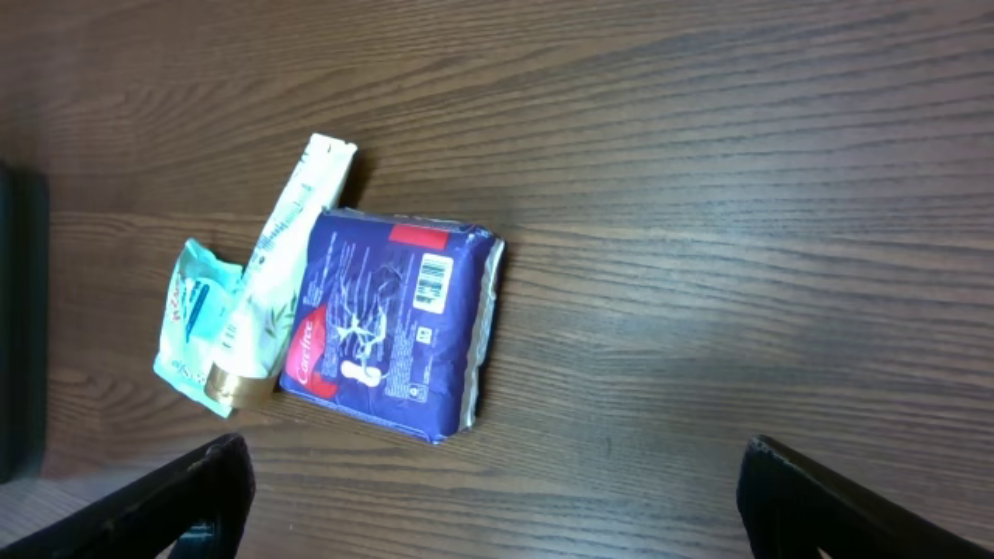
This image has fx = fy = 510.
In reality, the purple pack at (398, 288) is 125 millimetres wide.
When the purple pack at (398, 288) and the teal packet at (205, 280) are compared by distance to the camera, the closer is the purple pack.
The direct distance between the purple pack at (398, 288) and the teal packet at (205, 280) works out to 202 millimetres.
